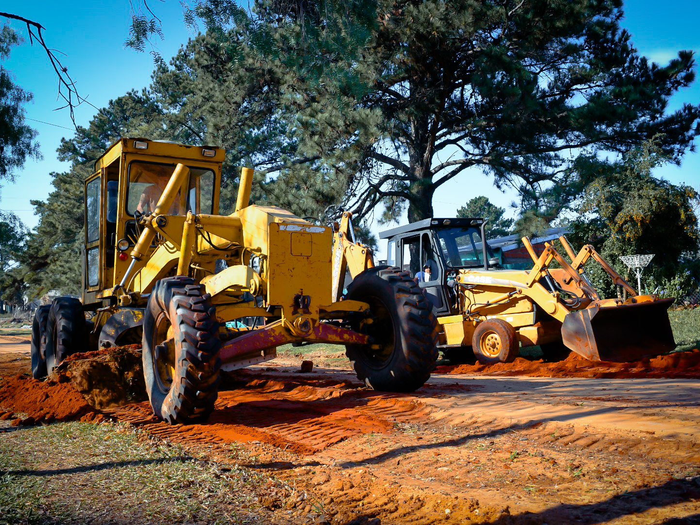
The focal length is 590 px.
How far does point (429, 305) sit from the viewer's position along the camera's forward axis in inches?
277

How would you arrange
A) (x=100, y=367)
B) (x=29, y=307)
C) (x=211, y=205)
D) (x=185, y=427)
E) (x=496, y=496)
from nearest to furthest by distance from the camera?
(x=496, y=496), (x=185, y=427), (x=100, y=367), (x=211, y=205), (x=29, y=307)

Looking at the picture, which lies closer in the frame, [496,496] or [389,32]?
[496,496]

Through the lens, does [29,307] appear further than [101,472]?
Yes

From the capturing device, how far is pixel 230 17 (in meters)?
4.22

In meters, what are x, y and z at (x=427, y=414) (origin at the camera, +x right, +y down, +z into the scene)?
(0.79, 1.56, 6.05)

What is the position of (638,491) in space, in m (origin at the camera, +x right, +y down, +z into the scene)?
(1.75, 1.39, 3.57)

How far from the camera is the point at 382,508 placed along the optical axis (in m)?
3.44

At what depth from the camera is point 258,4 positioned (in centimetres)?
435

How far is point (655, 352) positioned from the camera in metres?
9.74

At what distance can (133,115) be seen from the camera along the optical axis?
35.3 m

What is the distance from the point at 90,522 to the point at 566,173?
52.8 feet

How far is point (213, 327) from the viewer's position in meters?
5.64

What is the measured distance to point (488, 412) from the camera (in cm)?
585

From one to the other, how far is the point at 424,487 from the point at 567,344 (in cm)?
674

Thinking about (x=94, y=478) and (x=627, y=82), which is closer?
(x=94, y=478)

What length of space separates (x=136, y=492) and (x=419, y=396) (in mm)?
3840

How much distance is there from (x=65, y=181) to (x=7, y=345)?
24088 mm

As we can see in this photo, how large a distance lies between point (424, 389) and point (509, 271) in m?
4.68

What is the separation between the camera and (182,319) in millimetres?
5649

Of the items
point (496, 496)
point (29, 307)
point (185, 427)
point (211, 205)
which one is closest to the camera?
point (496, 496)

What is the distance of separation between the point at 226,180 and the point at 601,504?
18.0 meters

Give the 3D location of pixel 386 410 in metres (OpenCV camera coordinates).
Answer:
(0.39, 1.57, 6.29)
